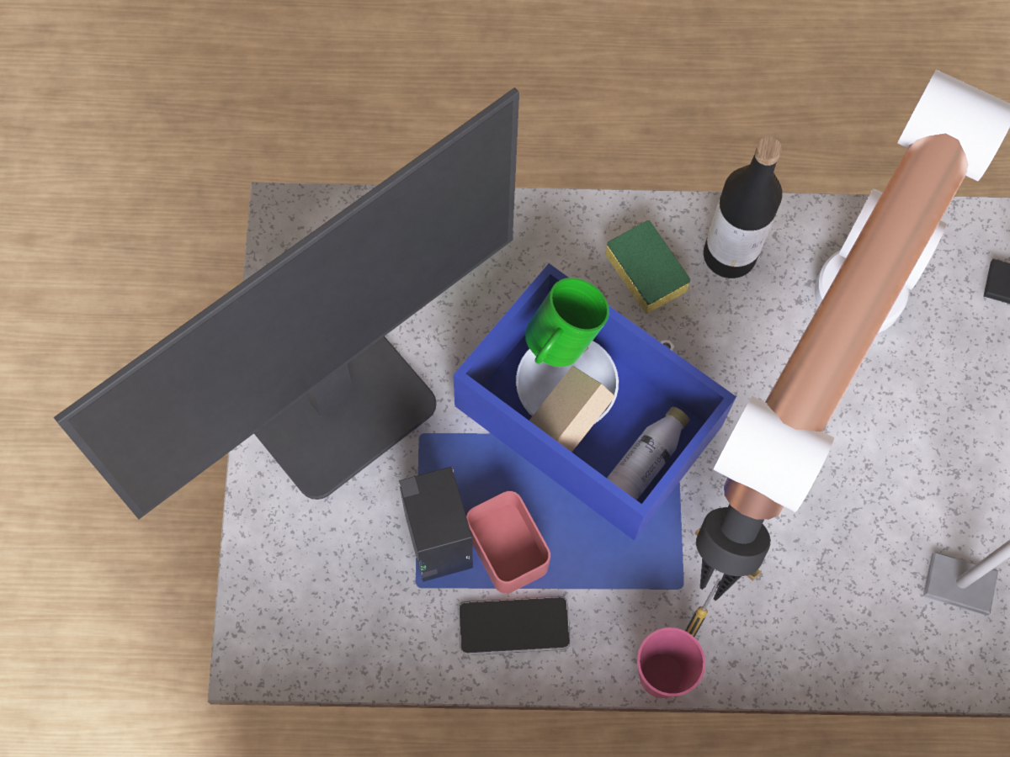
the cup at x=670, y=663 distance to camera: 1.86 m
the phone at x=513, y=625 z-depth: 1.87 m
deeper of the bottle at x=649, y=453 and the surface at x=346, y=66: the surface at x=346, y=66
